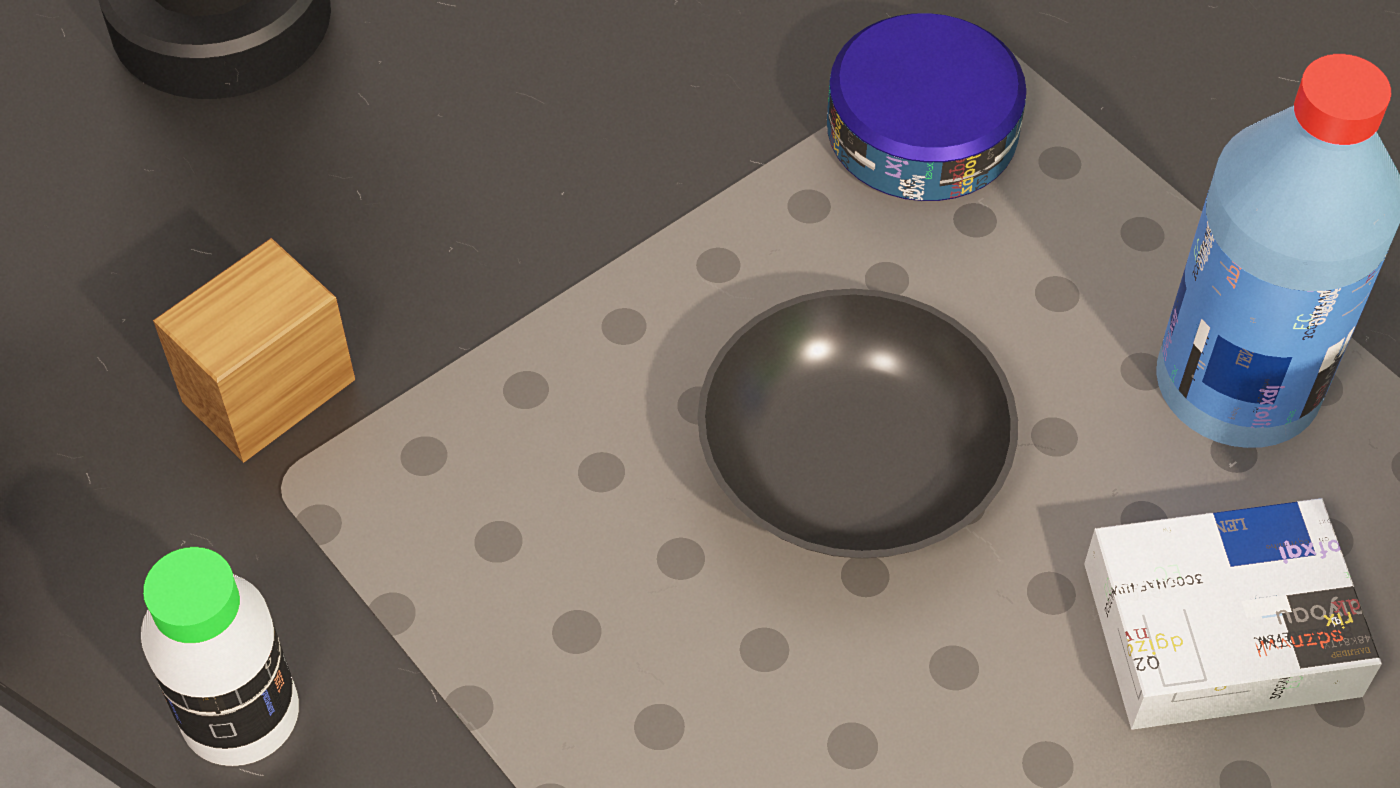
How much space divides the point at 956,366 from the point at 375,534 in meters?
0.241

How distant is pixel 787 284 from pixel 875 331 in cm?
5.3

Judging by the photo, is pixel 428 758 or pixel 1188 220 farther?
pixel 1188 220

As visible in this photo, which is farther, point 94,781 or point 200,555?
point 94,781

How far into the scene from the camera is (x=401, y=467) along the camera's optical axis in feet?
2.866

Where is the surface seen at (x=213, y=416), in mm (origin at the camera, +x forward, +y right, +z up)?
(867, -193, -9)

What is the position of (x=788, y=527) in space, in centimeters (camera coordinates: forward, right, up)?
(84.1, 3.4, -5.1)

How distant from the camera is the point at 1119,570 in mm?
814

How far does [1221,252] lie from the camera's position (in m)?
0.801

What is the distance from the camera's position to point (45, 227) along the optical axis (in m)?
0.944

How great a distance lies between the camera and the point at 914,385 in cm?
88.7

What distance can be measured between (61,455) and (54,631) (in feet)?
0.263

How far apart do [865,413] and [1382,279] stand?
0.235 metres

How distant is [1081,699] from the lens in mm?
817

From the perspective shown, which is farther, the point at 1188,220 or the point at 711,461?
the point at 1188,220

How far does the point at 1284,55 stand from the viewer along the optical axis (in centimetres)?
99.9

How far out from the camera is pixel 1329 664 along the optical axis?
0.793 meters

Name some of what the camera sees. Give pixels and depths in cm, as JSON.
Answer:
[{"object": "can", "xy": [925, 106], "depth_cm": 93.3}, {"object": "box", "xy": [1229, 613], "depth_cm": 80.4}]
